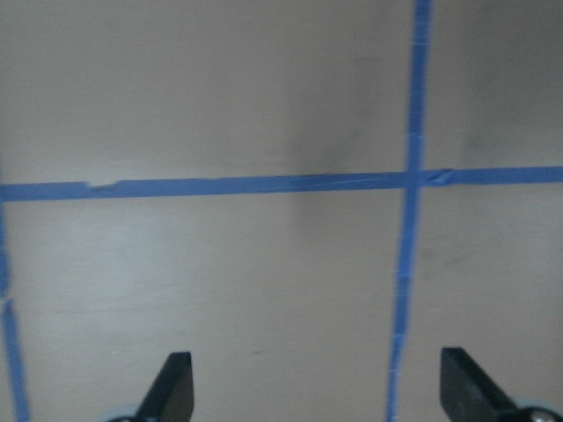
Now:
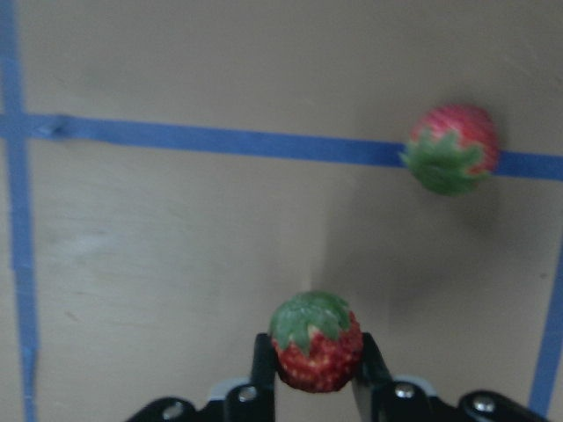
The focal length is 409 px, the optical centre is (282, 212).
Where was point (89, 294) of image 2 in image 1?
[452, 289]
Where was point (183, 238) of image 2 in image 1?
[520, 243]
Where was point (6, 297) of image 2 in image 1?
[393, 299]
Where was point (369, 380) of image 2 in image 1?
on the gripper
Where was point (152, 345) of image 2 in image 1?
[492, 320]
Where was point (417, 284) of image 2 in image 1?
out of view
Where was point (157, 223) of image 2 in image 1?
[503, 235]
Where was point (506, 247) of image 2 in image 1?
out of view
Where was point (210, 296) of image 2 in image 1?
[535, 280]
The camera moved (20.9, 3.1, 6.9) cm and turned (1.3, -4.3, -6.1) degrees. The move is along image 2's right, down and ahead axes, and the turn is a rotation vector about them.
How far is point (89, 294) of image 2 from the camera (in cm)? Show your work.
In image 1: (452, 289)
Lens distortion: small
Without the rotation = (452, 289) rotated by (-1.3, 4.3, 6.1) degrees = (480, 322)
Parallax in x = 480 - 89 = 391 px
Pixels from centre = 480 - 282 = 198 px
Depth = (focal length * move right - pixels from centre * move ahead) / parallax = (409 * 20.9 - 198 * 6.9) / 391 = (8548.1 - 1366.2) / 391 = 7181.9 / 391 = 18.4 cm
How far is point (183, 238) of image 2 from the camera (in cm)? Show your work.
In image 1: (520, 243)
Lens distortion: small
Without the rotation = (520, 243) rotated by (-1.3, 4.3, 6.1) degrees = (558, 282)
Parallax in x = 558 - 183 = 375 px
Pixels from centre = 558 - 282 = 276 px
Depth = (focal length * move right - pixels from centre * move ahead) / parallax = (409 * 20.9 - 276 * 6.9) / 375 = (8548.1 - 1904.4) / 375 = 6643.7 / 375 = 17.7 cm
